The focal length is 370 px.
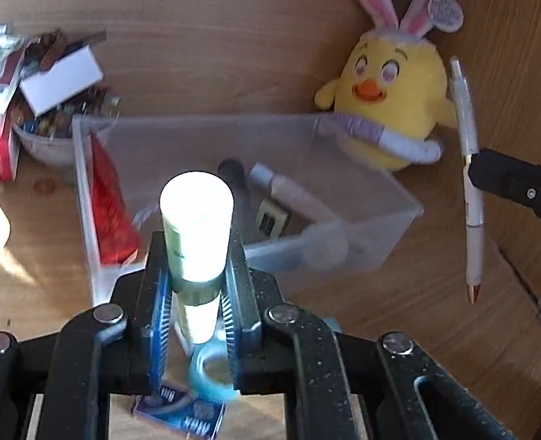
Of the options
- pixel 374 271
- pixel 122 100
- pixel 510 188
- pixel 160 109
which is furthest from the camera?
pixel 160 109

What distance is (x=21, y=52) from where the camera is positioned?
0.826ft

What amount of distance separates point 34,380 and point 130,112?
38.3 cm

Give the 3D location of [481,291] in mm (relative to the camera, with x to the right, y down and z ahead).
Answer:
(231, 87, 354)

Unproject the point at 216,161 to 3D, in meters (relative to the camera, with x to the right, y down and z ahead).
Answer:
(-0.053, -0.058, 0.358)

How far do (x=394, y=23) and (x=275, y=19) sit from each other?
16.2 cm

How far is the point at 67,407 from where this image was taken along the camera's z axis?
0.053 meters

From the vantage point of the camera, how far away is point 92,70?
0.914 ft

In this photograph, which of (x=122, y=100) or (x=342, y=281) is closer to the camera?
(x=342, y=281)

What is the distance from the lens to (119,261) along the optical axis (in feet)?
0.655

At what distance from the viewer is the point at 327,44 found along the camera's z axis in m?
0.463

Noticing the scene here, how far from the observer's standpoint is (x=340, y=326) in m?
0.284

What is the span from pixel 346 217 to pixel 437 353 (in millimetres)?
170

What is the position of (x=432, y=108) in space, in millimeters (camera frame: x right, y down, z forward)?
(198, -122, 399)

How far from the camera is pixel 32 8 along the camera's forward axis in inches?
10.35

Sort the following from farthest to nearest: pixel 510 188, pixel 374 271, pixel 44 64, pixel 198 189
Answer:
pixel 374 271 → pixel 44 64 → pixel 510 188 → pixel 198 189

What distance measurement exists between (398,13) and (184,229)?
19.32 inches

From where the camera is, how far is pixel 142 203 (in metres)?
0.322

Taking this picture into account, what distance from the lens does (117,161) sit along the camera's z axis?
12.07 inches

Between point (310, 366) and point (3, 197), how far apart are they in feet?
1.048

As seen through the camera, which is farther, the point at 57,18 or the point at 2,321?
the point at 57,18

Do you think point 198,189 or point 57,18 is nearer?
point 198,189

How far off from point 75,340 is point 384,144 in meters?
0.381
